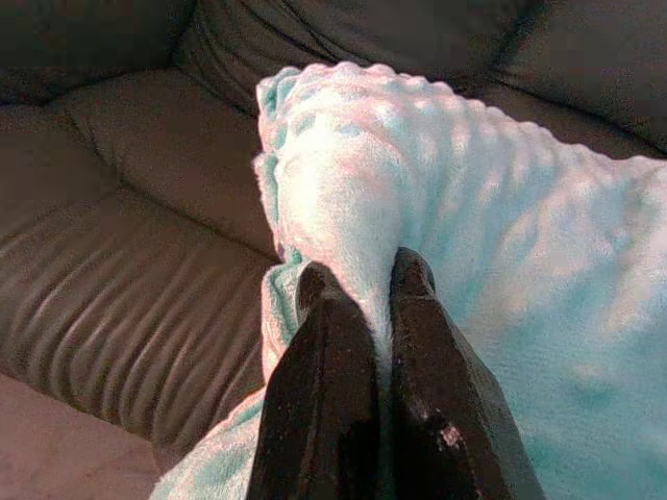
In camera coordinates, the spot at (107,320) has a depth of 40.5 cm.
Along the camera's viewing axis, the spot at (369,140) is 11.3 cm out.
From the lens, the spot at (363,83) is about 15.4 cm away.
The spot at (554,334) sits 11.3 cm from the camera.
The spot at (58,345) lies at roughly 39.6 cm from the camera.
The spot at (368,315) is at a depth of 7.4 cm.
